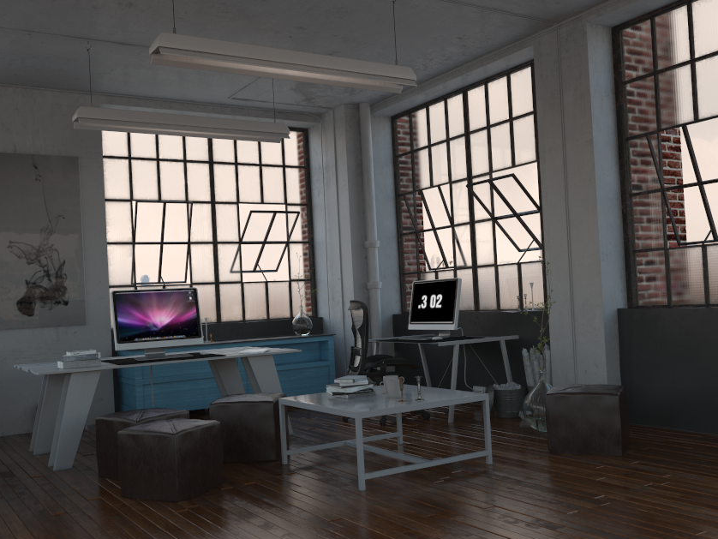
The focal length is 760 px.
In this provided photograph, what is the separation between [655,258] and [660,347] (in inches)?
27.8

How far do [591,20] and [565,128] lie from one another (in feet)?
2.76

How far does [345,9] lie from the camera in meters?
5.76

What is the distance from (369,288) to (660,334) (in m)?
3.38

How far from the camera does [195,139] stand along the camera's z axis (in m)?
8.39

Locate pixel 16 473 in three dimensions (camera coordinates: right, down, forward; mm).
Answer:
(-2375, 1415, 5144)

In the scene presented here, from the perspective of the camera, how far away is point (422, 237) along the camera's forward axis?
8.46 meters

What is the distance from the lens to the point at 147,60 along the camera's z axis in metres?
6.60

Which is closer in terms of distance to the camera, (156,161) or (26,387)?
(26,387)

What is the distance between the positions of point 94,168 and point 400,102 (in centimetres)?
325

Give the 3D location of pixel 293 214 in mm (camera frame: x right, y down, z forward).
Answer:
(-751, -625, 8664)

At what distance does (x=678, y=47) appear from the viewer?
19.1 feet

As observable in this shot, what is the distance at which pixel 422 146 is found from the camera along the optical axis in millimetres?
8387

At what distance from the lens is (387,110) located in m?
8.50

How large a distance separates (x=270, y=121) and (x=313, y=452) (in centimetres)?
448

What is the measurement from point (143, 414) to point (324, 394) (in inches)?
47.4

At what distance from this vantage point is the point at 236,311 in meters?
8.52

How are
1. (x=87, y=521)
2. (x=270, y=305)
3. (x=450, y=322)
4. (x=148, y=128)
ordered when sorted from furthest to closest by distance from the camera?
(x=270, y=305) > (x=450, y=322) > (x=148, y=128) > (x=87, y=521)

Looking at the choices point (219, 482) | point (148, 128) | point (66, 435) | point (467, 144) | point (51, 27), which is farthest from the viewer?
point (467, 144)

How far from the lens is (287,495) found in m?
4.24

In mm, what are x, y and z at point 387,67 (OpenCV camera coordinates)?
(195, -1390, 5273)

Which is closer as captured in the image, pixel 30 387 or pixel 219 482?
pixel 219 482

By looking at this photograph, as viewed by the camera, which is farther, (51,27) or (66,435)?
(51,27)
